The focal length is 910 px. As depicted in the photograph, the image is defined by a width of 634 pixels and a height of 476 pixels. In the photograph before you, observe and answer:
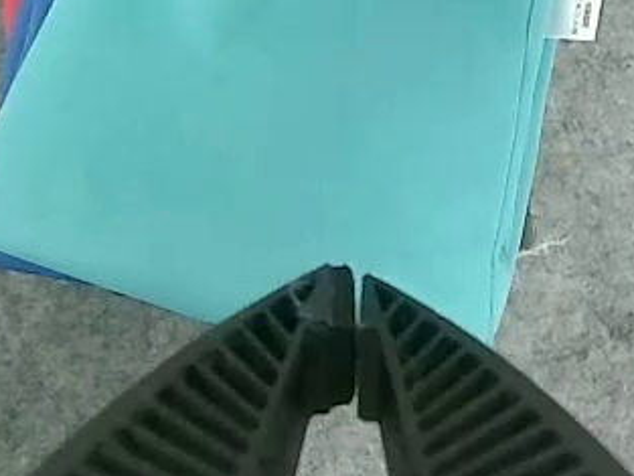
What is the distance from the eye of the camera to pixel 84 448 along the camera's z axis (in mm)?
98

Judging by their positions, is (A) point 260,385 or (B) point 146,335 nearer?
(A) point 260,385

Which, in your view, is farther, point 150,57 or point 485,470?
point 150,57

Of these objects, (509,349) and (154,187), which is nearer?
(154,187)

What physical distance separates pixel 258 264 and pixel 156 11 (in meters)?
0.073

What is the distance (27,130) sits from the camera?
24.5 cm

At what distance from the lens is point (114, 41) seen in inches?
9.69

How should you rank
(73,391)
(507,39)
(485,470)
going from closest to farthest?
(485,470) < (507,39) < (73,391)

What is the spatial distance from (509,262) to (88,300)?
5.57 inches

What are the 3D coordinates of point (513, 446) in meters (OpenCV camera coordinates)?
(0.021, 0.022, 0.098)

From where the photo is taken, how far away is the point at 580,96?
33.7cm

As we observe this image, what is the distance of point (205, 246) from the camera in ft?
0.787

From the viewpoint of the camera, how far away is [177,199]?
0.241 metres

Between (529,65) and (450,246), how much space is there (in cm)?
5.2

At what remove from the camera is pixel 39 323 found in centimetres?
30.4

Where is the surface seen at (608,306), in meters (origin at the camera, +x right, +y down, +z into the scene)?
(0.111, 0.027, 0.344)

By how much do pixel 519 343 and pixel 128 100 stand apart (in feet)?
0.567

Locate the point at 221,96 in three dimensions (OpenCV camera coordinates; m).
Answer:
(-0.025, -0.037, 0.243)

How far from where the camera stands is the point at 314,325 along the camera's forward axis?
0.401ft

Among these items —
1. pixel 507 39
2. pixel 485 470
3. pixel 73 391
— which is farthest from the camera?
pixel 73 391

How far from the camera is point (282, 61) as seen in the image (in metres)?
0.242

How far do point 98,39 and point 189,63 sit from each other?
0.082 feet

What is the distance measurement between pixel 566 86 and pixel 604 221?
0.054 m
